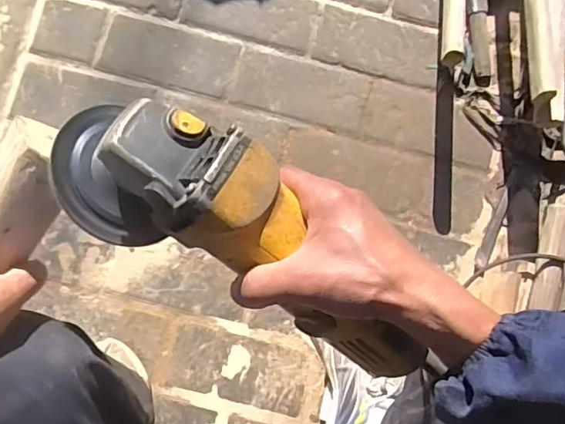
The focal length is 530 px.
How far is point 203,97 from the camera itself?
98.3 cm

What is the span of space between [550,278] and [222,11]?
749 mm

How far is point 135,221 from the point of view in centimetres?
36.2

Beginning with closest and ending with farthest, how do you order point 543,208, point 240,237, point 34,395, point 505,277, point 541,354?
point 541,354 → point 240,237 → point 34,395 → point 505,277 → point 543,208

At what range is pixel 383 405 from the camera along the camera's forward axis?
708 mm

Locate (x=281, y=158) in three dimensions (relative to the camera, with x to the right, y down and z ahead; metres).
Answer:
(0.001, -0.089, 0.952)

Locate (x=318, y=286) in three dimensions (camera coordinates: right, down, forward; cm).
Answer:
(2.2, 4.5, 30.5)

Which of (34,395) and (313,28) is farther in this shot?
(313,28)

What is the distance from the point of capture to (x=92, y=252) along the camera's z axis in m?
0.906

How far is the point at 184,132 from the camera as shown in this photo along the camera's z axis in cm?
32.4

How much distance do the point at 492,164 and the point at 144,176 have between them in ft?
2.610

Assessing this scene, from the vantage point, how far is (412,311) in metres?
0.299

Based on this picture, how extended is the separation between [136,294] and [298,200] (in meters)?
0.619

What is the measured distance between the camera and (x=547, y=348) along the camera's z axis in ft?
0.878

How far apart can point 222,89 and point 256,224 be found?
2.346ft

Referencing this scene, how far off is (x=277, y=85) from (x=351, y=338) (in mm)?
722

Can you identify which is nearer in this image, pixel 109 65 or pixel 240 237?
pixel 240 237

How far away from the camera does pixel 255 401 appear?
32.76 inches

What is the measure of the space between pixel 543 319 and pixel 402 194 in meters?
0.652

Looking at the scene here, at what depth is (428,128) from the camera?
98.2cm

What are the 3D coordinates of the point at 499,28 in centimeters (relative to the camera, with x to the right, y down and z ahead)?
(42.8, -35.3, 107.4)

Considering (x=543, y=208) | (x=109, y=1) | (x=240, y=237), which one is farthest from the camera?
(x=109, y=1)

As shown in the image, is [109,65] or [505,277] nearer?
[505,277]
